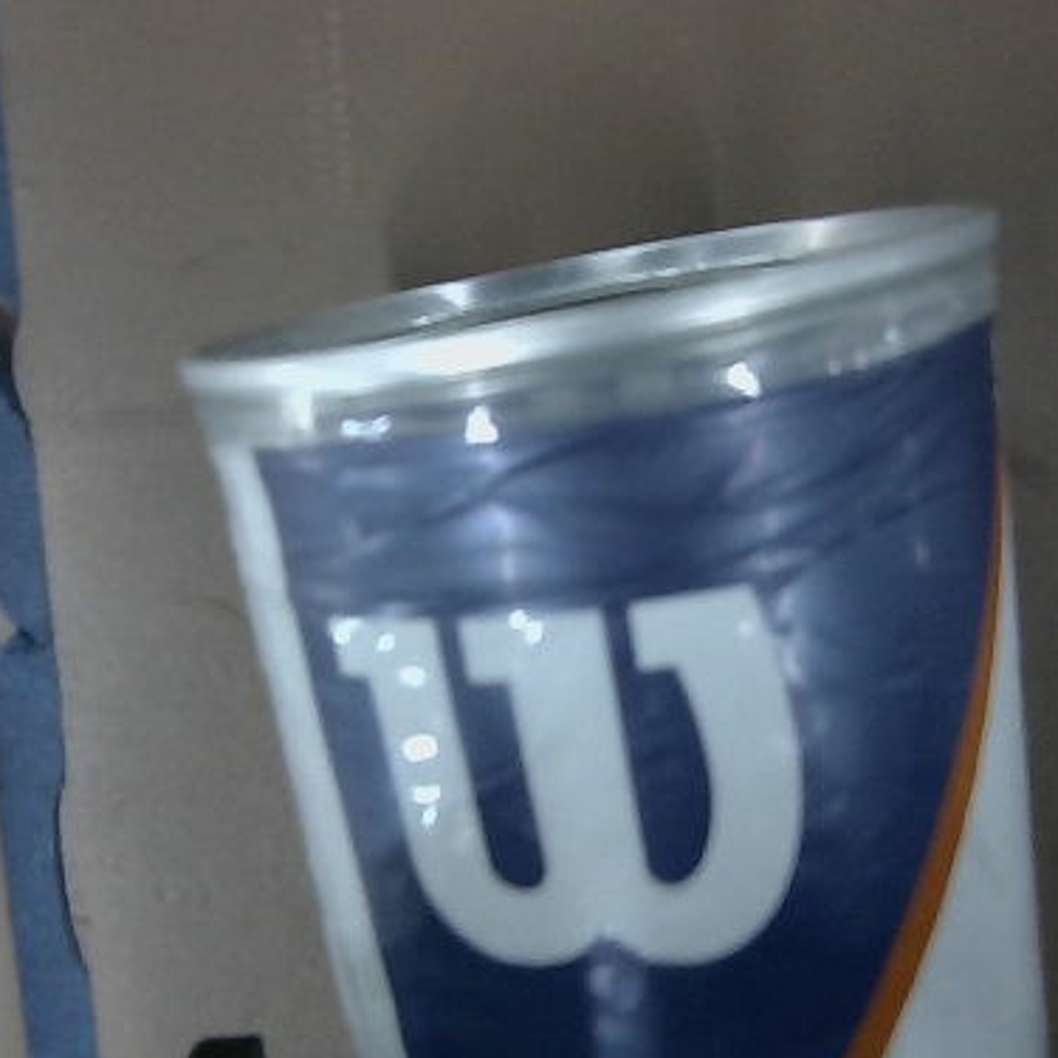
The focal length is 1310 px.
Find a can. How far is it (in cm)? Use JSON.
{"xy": [624, 537], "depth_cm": 11.8}
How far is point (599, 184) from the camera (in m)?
0.157
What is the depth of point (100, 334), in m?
0.161
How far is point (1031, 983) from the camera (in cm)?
14.9
